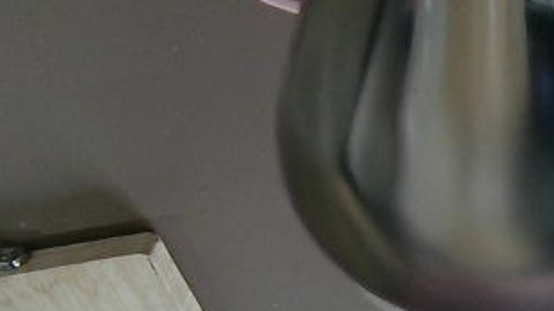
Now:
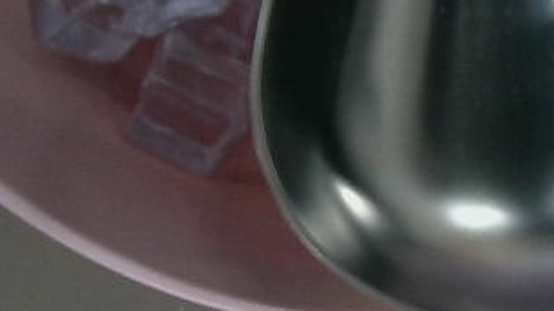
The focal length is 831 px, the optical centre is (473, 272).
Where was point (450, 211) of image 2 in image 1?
moved
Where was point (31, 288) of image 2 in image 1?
out of view
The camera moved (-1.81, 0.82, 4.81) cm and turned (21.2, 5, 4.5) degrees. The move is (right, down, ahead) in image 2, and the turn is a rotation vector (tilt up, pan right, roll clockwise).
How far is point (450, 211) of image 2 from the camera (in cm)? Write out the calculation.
Same point in image 1: it moved, so can't triangulate
Estimated depth ≈ 13.0 cm
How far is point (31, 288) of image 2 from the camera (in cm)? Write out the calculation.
Same point in image 1: out of view, so can't triangulate
Estimated depth ≈ 25.2 cm
